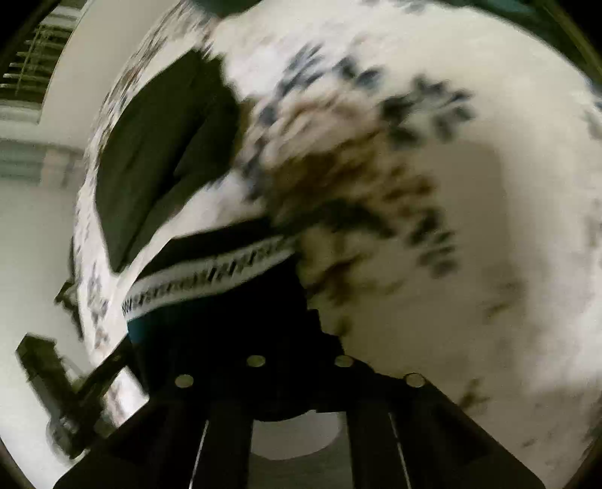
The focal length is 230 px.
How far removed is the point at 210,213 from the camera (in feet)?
0.686

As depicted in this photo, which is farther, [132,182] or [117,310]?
[117,310]

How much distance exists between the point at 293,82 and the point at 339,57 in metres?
0.052

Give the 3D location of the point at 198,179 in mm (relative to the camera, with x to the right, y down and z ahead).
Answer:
(-103, -76, 211)

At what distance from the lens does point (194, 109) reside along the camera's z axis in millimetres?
203

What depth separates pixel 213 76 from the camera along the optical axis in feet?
0.706

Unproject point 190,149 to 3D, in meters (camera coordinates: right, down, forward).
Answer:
(-0.113, -0.108, 0.202)

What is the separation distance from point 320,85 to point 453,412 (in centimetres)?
22.7

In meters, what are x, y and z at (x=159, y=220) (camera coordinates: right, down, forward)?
(-0.169, -0.041, 0.240)

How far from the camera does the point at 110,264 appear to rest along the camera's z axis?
0.301m

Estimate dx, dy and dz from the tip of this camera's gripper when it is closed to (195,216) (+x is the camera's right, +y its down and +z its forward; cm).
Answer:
(-10.9, -7.5, 9.1)

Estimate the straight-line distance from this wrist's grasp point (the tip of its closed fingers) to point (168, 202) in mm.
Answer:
203

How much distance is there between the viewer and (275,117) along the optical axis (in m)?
0.180

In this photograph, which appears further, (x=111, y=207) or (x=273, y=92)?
(x=111, y=207)

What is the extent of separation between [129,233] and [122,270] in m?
0.104

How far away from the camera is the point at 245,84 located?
0.203 meters

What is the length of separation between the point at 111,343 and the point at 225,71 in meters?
0.561

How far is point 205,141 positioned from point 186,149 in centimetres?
2.5

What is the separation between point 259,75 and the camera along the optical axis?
196 millimetres

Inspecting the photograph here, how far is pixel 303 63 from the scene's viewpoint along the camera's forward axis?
0.172m

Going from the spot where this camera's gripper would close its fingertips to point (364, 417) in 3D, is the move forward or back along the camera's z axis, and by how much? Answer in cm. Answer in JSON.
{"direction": "back", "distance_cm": 7.8}

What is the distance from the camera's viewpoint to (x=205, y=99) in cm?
20.6

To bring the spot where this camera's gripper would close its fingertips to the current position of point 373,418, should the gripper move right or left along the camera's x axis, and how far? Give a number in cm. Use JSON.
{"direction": "right", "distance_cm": 2.0}

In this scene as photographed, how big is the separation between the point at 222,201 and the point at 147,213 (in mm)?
118

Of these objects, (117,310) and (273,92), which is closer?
(273,92)
